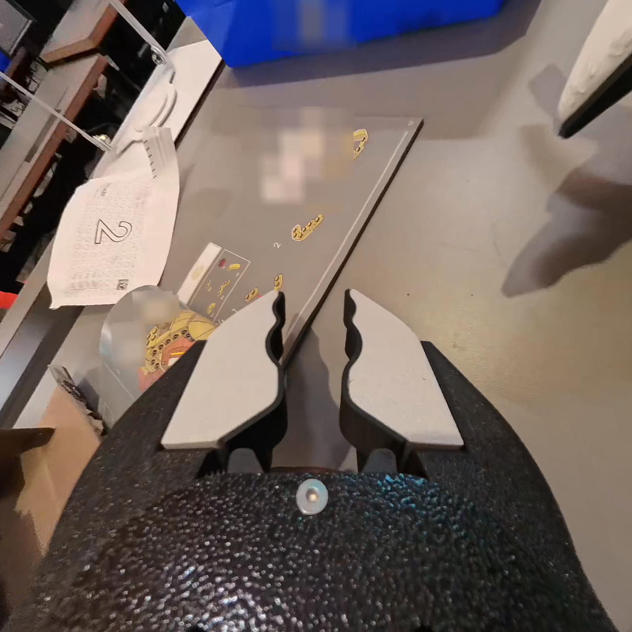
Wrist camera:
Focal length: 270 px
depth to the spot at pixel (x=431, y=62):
18 cm.
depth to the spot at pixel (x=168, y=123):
32 cm.
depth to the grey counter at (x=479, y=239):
13 cm.
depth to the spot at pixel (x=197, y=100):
31 cm.
